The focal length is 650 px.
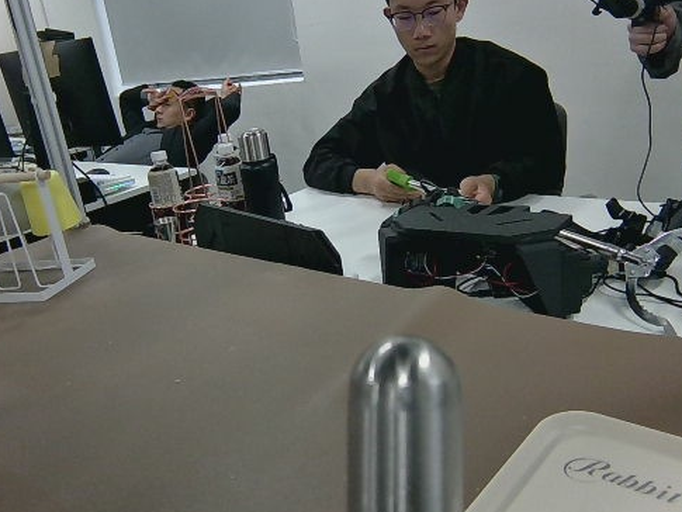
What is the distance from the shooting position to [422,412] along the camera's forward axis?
0.368 ft

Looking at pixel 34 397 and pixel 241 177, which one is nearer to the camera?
pixel 34 397

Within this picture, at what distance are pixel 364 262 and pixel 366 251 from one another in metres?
0.06

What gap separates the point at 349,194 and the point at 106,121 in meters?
0.82

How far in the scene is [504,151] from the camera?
153.2 centimetres

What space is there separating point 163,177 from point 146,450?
0.82 meters

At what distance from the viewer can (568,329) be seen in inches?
25.25

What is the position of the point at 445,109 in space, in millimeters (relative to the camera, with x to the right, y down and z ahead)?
(257, -363, 1589)

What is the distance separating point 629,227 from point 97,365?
766mm

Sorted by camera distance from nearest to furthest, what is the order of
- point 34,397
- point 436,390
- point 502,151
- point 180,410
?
point 436,390 → point 180,410 → point 34,397 → point 502,151

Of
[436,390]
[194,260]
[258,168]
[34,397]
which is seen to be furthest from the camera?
[258,168]

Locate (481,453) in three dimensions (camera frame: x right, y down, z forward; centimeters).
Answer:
(10.5, 14.7, 49.1)

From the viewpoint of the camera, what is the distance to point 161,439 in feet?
1.88

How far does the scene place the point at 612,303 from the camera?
91.1 centimetres

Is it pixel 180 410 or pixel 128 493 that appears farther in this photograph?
pixel 180 410

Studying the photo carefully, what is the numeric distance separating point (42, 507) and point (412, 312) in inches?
15.67

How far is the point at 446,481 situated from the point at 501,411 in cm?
45.0

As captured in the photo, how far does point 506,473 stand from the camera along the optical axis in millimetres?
458

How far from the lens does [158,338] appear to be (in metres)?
0.77

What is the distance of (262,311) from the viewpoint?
789 mm

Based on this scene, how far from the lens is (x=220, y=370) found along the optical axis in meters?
0.67

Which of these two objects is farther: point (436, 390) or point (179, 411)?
point (179, 411)

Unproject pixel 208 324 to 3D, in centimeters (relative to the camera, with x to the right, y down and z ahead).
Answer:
(-15.7, 8.1, 77.7)
